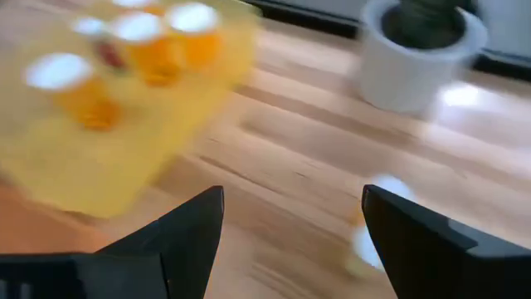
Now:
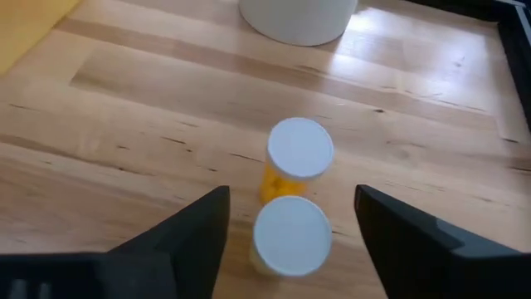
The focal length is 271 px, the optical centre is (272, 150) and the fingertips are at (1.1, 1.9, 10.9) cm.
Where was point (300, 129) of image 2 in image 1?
[387, 178]
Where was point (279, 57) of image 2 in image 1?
[378, 121]
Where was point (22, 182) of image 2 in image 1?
[214, 185]
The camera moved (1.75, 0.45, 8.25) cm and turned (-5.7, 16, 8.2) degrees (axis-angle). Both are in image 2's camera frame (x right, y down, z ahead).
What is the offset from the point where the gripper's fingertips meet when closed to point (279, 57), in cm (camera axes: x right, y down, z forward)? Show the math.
In image 1: (378, 121)
Lens distortion: small
With the camera's turn undone = (378, 121) rotated by (5.7, -16, -8.2) degrees = (292, 87)
Shift in y = 87 − 57 = 30 px
Pixels from centre = 87 − 150 = -63 px
Depth = (focal length × move down − pixels from centre × move ahead) / shift = (271 × 0.45 − (-63) × 8.25) / 30 = (121.95 − (-519.75)) / 30 = 641.7 / 30 = 21.4 cm
Right of the camera = (x − centre x) × depth / focal length = (279 − 272) × 21.4 / 271 = 0.6 cm
Down from the camera = (y − centre y) × depth / focal length = (57 − 150) × 21.4 / 271 = -7.3 cm
Offset = (right, down, depth) − fingertips = (0.6, -7.3, 21.4) − (1.1, 1.9, 10.9) = (-0.5, -9.2, 10.5) cm
Is that point where the fingertips would close? no
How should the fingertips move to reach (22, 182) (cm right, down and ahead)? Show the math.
In image 1: (214, 185)
Lens distortion: small
With the camera's turn undone = (214, 185) rotated by (5.7, -16, -8.2) degrees = (133, 174)
Shift in x = 133 − 22 = 111 px
Pixels from centre = 133 − 272 = -139 px
Depth = (focal length × move right − pixels from centre × move ahead) / shift = (271 × 1.75 − (-139) × 8.25) / 111 = (474.25 − (-1146.75)) / 111 = 1621 / 111 = 14.6 cm
Right of the camera ≈ -13.7 cm
Down from the camera ≈ 1.7 cm
Offset = (right, down, depth) − fingertips = (-13.7, 1.7, 14.6) − (1.1, 1.9, 10.9) = (-14.8, -0.2, 3.7) cm
Is that point where the fingertips would close? no
